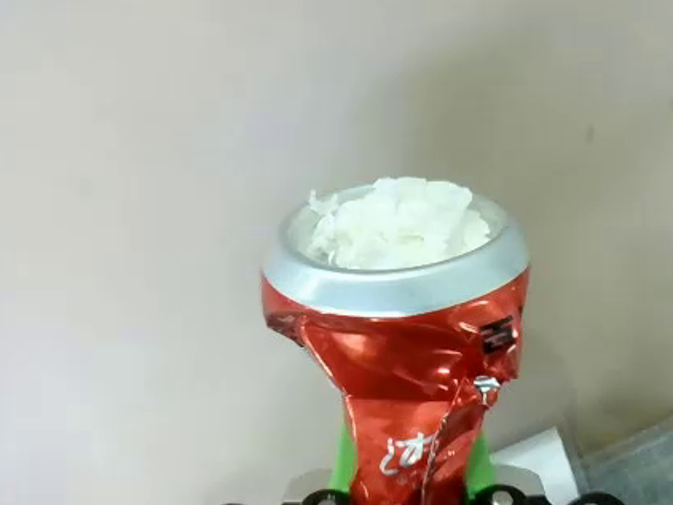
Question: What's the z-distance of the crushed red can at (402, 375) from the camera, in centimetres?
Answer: Roughly 10.0 cm.

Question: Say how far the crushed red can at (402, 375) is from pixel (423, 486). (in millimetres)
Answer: Roughly 22 mm.

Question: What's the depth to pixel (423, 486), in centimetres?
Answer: Roughly 10.1 cm.

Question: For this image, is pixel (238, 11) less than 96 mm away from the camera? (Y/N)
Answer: N.

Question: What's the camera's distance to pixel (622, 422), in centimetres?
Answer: Roughly 22.4 cm.

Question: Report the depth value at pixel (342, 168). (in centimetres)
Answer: Roughly 20.5 cm.

